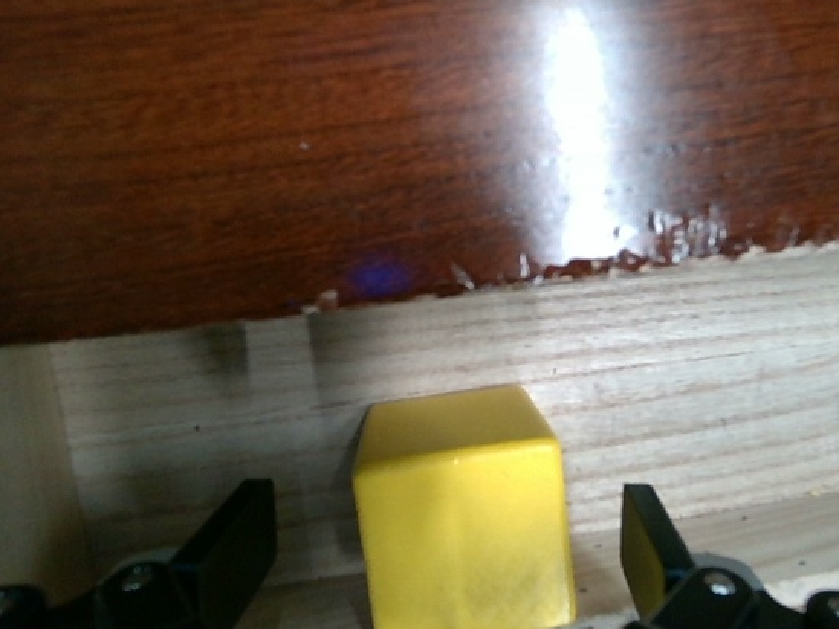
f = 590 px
Please say distance from gripper finger tip until the yellow block. Answer in meters. Reply in plain English.

Distance is 0.030 m.

